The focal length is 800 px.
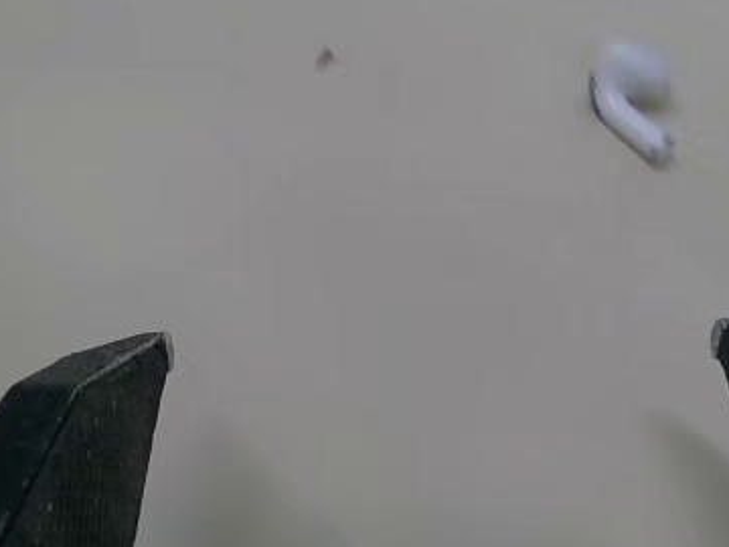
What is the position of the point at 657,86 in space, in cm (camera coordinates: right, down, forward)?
(6.9, -4.4, 18.2)

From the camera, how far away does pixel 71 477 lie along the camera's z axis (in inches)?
2.81

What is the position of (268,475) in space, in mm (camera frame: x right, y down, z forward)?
(-15, 32, 126)

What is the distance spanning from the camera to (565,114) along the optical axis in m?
0.182

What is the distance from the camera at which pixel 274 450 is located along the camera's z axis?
0.128 m

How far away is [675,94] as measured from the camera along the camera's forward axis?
0.184m

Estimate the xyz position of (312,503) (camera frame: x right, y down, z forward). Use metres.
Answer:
(-0.008, 0.036, 0.124)

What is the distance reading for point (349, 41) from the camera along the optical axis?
0.198 meters

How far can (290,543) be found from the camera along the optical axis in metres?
0.119

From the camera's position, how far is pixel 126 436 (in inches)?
3.34

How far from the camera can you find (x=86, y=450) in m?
0.075

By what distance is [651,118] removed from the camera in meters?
0.180
